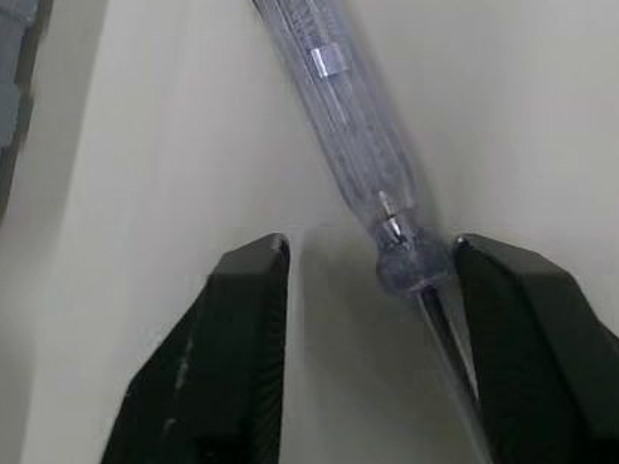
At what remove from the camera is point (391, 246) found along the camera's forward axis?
0.100 metres

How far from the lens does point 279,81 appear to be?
4.23 inches

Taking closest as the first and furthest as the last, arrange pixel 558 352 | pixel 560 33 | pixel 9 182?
1. pixel 558 352
2. pixel 560 33
3. pixel 9 182

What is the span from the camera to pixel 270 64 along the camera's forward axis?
0.108m

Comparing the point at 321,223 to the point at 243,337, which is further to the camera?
the point at 321,223

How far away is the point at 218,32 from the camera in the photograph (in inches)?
4.33

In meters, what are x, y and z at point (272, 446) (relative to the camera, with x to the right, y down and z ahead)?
(-0.005, 0.027, 0.073)

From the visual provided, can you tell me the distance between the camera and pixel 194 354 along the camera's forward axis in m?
0.067

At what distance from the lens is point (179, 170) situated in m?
0.111

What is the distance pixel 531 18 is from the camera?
0.324ft

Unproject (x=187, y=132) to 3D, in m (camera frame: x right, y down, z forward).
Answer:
(-0.023, -0.019, 0.111)

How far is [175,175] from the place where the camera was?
11.1cm

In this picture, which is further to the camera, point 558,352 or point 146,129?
point 146,129

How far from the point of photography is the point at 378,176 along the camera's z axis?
3.99 inches

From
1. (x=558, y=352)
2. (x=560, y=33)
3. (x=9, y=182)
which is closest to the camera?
(x=558, y=352)

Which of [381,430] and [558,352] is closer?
[558,352]

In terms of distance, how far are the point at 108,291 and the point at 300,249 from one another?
0.126ft

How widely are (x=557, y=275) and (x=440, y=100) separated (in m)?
0.039

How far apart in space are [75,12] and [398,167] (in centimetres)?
7.2

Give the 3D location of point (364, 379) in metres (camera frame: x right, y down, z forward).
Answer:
(0.009, 0.025, 0.101)

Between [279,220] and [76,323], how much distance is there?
0.044 metres
